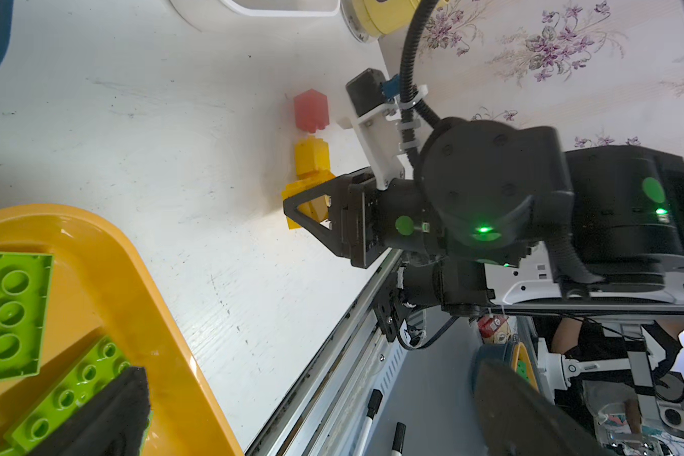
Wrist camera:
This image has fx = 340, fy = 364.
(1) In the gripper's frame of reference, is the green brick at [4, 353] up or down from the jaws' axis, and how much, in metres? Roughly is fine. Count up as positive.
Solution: -0.07
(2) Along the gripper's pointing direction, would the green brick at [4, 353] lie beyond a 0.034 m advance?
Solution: yes
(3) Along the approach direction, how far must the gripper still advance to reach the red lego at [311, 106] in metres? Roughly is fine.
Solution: 0.37
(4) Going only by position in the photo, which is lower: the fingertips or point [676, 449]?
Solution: point [676, 449]
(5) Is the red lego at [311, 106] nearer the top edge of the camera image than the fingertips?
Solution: yes
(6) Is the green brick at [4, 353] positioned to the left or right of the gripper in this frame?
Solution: left
